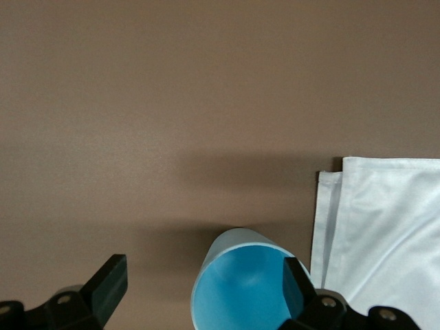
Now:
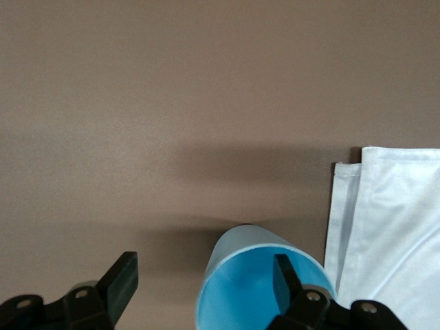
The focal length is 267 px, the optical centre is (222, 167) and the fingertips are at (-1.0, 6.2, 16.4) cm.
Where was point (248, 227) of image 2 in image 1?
[240, 230]
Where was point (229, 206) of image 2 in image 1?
[224, 211]
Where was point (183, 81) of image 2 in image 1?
[181, 98]
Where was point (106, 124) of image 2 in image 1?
[111, 137]
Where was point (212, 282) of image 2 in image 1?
[207, 278]
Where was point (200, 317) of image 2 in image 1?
[196, 312]
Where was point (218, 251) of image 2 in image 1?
[212, 250]
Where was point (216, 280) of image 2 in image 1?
[211, 277]
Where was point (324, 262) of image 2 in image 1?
[310, 262]
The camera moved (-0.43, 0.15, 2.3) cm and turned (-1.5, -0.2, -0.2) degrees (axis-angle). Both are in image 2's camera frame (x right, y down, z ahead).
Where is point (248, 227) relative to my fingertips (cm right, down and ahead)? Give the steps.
Same point in image 1: (240, 230)
Lens distortion: small
Corrected for the turn = (240, 230) rotated by (1.5, 0.2, 0.2) degrees = (241, 223)
Disparity in x = 241 - 248 = -7 px, too small to triangulate
Estimated depth: about 20.3 cm
Right of the camera = (x - centre x) * depth / focal length = (248 - 222) * 20.3 / 267 = 2.0 cm
Down from the camera = (y - centre y) * depth / focal length = (227 - 167) * 20.3 / 267 = 4.6 cm
From the fingertips = (right, down, depth) - fingertips = (2.0, 4.6, 20.3) - (-1.0, 6.2, 16.4) = (3.0, -1.6, 3.9) cm
Would the fingertips close on that exact spot? no
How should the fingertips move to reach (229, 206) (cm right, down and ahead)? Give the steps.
Same point in image 1: (224, 211)
Lens distortion: small
Corrected for the turn = (224, 211) rotated by (1.5, 0.2, 0.2) degrees = (225, 204)
Disparity in x = 225 - 229 = -4 px, too small to triangulate
Estimated depth: about 22.1 cm
Right of the camera = (x - centre x) * depth / focal length = (229 - 222) * 22.1 / 267 = 0.6 cm
Down from the camera = (y - centre y) * depth / focal length = (206 - 167) * 22.1 / 267 = 3.2 cm
From the fingertips = (right, down, depth) - fingertips = (0.6, 3.2, 22.1) - (-1.0, 6.2, 16.4) = (1.6, -3.0, 5.7) cm
Would the fingertips close on that exact spot? no
